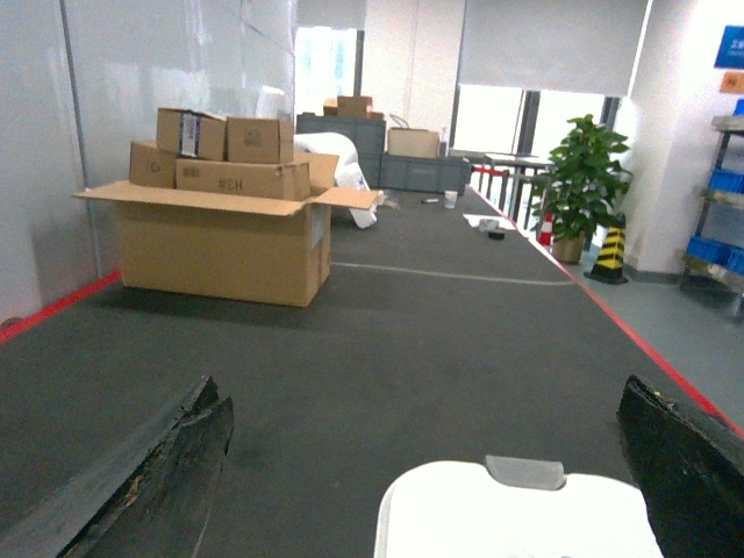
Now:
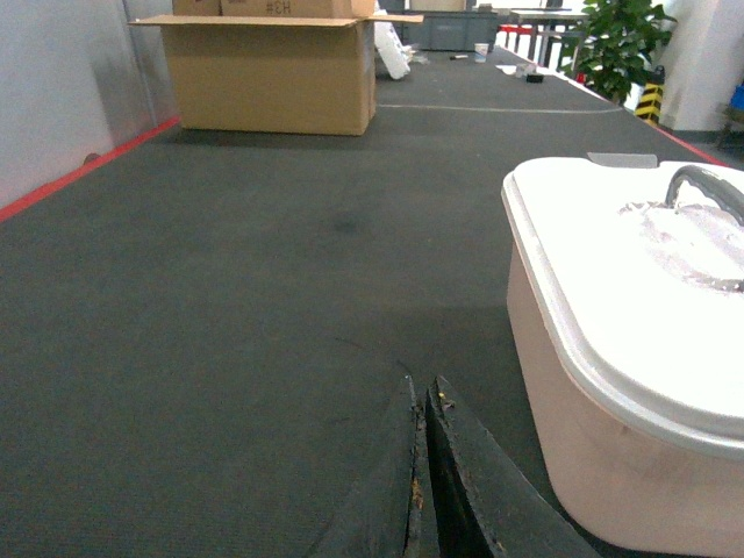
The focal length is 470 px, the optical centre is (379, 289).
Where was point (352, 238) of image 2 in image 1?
[250, 476]
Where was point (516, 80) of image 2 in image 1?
[479, 236]
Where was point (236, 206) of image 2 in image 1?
[137, 412]
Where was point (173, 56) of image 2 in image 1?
[122, 219]
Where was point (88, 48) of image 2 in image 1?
[28, 215]
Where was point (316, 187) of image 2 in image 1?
[235, 386]
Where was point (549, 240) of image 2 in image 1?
out of view
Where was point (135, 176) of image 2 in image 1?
[43, 355]
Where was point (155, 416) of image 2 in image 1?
out of view
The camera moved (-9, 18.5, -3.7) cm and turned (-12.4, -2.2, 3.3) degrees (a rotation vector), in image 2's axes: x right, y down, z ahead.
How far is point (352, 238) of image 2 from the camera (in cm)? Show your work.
In image 1: (250, 476)
Lens distortion: small
Corrected for the turn = (250, 476) rotated by (12.4, 2.2, -3.3) degrees = (284, 371)
Shift in y = 371 - 238 = 133 px
Pixels from centre = 371 - 289 = 82 px
Depth = (focal length * move down - pixels from centre * move ahead) / shift = (470 * 18.5 - 82 * (-3.7)) / 133 = (8695 - (-303.4)) / 133 = 8998.4 / 133 = 67.7 cm
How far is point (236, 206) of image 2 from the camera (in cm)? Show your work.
In image 1: (137, 412)
Lens distortion: small
Corrected for the turn = (137, 412) rotated by (12.4, 2.2, -3.3) degrees = (171, 319)
Shift in y = 319 - 206 = 113 px
Pixels from centre = 319 - 289 = 30 px
Depth = (focal length * move down - pixels from centre * move ahead) / shift = (470 * 18.5 - 30 * (-3.7)) / 113 = (8695 - (-111)) / 113 = 8806 / 113 = 77.9 cm
